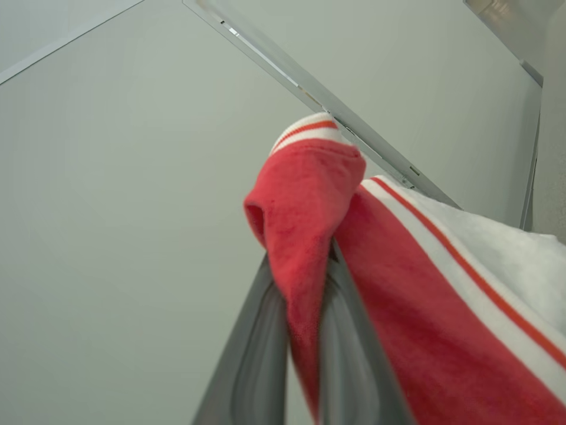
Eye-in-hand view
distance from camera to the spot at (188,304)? roughly 18.0 in
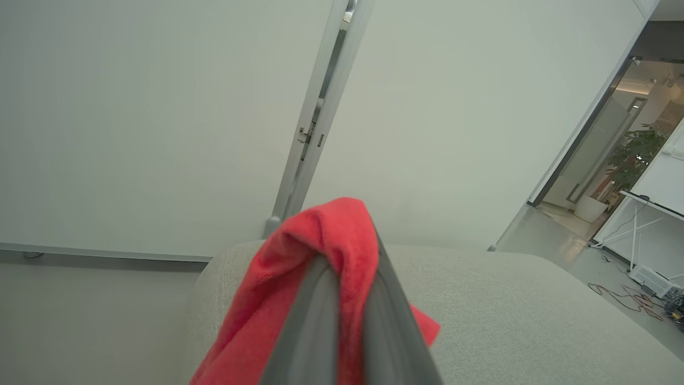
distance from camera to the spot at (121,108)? roughly 20.2 in
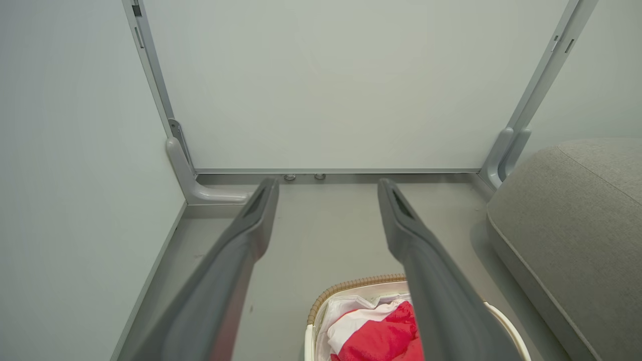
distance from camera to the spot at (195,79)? roughly 22.0 in
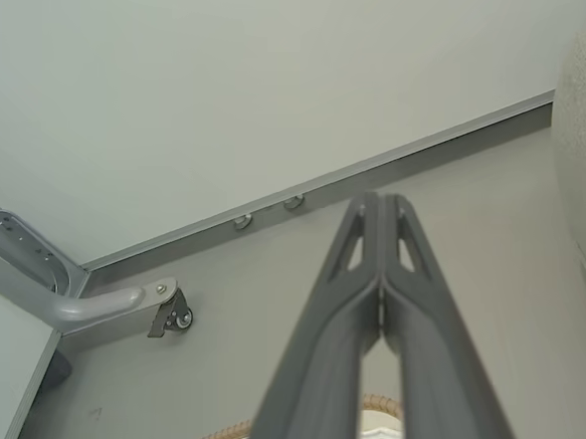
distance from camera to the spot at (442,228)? roughly 27.0 in
